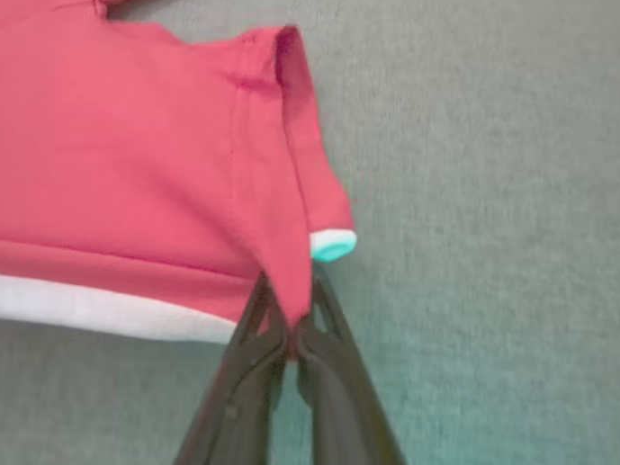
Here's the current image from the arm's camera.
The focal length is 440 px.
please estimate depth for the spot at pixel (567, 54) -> 0.212 metres.
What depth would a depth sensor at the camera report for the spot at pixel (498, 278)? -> 0.150 metres.
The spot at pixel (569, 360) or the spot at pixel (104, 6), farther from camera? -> The spot at pixel (104, 6).
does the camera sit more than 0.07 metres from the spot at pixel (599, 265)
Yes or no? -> Yes.
